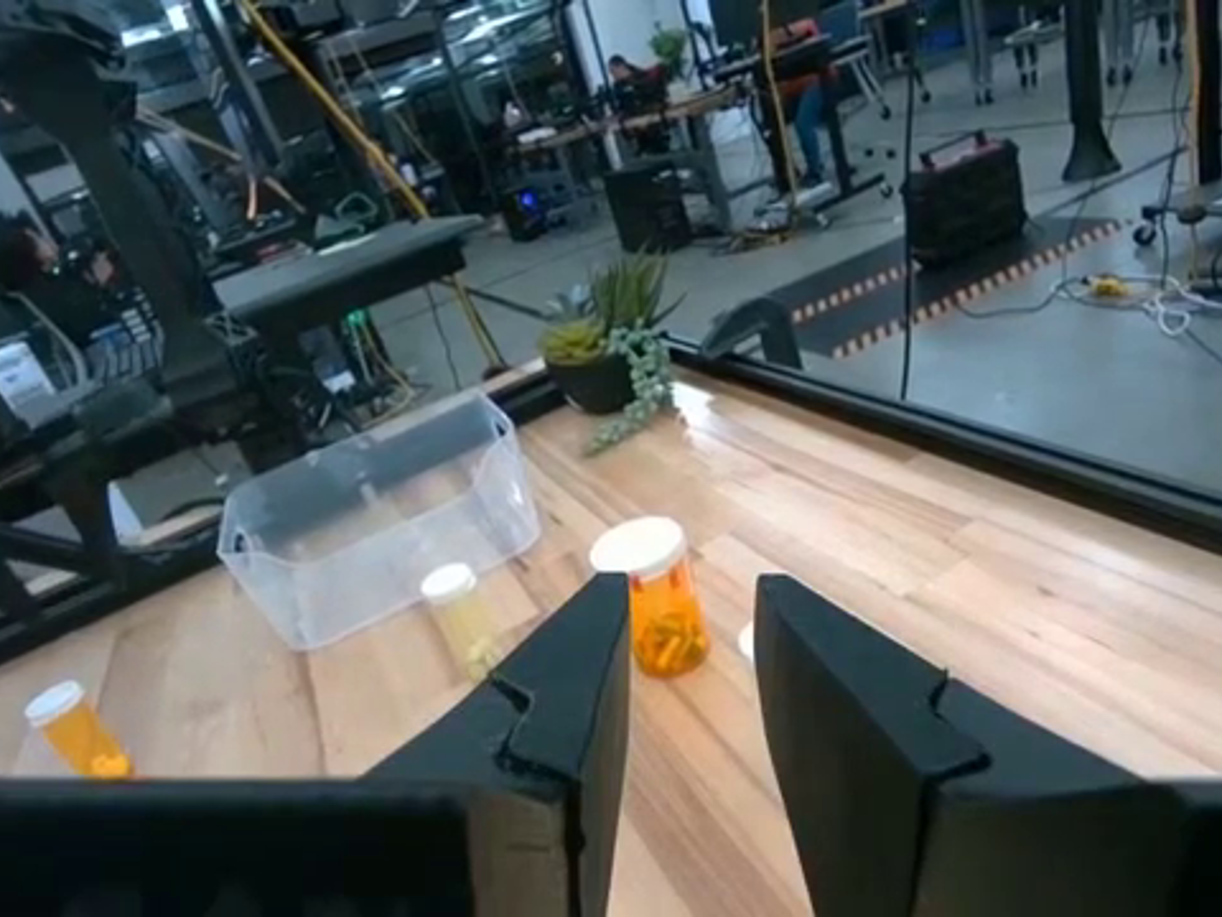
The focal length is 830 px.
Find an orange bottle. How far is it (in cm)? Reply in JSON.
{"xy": [637, 551], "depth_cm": 38.7}
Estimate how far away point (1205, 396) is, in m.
2.064
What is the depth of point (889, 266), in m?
3.541
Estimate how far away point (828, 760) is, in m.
0.079
